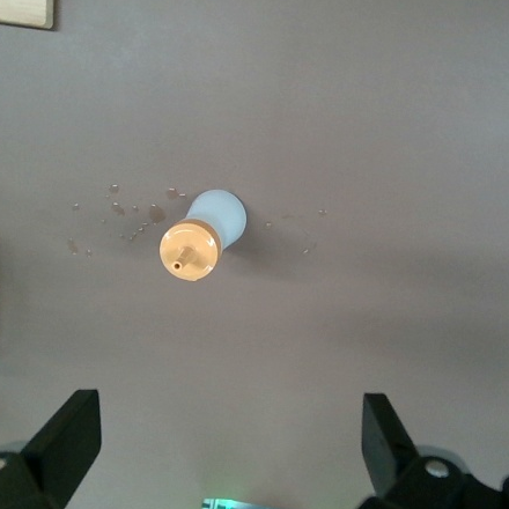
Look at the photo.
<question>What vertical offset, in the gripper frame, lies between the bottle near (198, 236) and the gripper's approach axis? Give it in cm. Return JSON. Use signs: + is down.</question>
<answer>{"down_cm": -3.5}</answer>
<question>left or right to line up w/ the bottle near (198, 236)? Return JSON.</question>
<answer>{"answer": "left"}</answer>
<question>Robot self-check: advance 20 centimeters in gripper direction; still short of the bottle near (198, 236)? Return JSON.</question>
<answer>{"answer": true}</answer>
